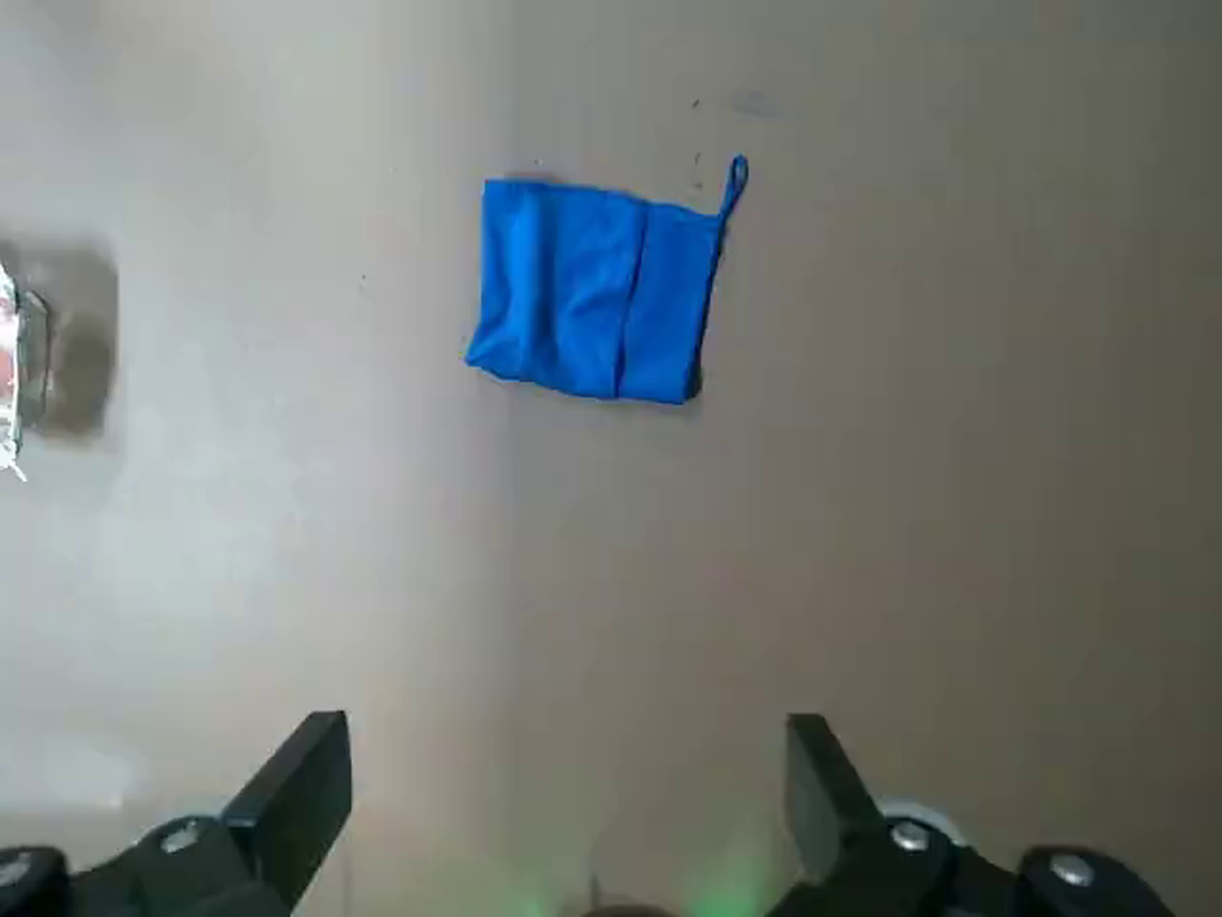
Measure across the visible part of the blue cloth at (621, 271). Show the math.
Actual size: about 16.8 cm
Endpoints: (484, 257), (710, 281)
Apparent size = sqrt((710 - 484)^2 + (281 - 257)^2) = 227 px
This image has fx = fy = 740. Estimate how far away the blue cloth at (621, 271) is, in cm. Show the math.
Depth = focal length * actual size / apparent size = 740 * 16.8 / 227 = 54.8 cm
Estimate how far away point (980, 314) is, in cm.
55.1
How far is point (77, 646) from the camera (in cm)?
62.2
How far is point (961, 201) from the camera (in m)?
0.537
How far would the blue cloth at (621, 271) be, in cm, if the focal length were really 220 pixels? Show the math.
Depth = focal length * actual size / apparent size = 220 * 16.8 / 227 = 16.3 cm
